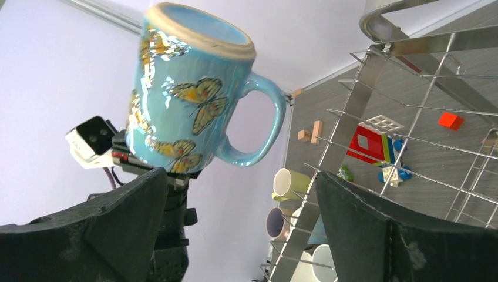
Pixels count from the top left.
How wide must the gripper open to fit around the blue butterfly mug? Roughly is fine.
Roughly 116mm.
Can you measure the orange cube near (450,120) to the blue butterfly mug near (194,77)? Roughly is fine.
Roughly 529mm.
